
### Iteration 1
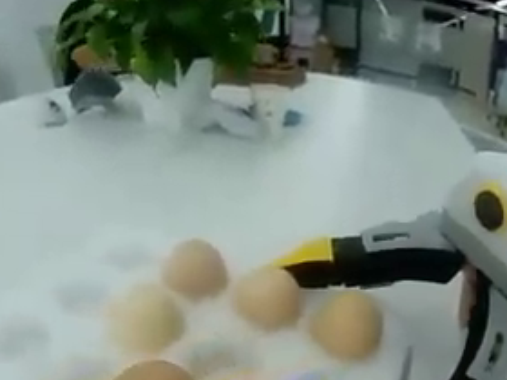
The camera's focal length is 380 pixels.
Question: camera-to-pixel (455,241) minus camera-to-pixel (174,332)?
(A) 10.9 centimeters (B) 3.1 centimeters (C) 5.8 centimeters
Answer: B

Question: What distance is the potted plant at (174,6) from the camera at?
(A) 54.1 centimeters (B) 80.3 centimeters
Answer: A

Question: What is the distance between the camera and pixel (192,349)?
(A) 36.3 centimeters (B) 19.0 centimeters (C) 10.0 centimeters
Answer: B

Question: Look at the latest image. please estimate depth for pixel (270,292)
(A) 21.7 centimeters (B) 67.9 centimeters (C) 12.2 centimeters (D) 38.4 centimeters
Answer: A


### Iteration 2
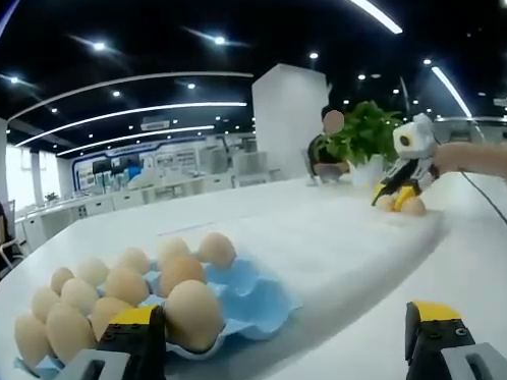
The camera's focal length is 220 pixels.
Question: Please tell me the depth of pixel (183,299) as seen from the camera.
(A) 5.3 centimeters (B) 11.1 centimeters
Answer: B

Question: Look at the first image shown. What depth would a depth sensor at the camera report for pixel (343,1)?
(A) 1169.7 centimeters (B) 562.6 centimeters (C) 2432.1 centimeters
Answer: B

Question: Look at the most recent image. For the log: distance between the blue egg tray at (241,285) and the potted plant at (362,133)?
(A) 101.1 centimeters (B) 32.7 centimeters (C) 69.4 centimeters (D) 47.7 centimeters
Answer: C

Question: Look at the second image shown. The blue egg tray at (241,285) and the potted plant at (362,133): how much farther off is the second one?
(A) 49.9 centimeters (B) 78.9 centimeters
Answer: A

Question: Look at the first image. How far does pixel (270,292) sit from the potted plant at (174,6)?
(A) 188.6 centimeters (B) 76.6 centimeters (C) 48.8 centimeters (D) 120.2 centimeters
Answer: C

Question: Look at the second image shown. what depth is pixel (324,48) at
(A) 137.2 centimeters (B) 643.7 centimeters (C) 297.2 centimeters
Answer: C

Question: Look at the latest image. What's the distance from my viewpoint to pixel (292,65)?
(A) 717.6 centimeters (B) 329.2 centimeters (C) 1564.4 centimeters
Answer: B

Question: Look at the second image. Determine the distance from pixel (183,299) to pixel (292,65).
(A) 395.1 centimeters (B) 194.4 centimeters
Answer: A

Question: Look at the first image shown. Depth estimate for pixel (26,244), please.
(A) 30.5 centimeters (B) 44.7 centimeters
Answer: A

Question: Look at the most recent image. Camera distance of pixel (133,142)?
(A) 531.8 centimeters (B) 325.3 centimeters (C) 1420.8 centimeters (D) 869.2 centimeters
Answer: A

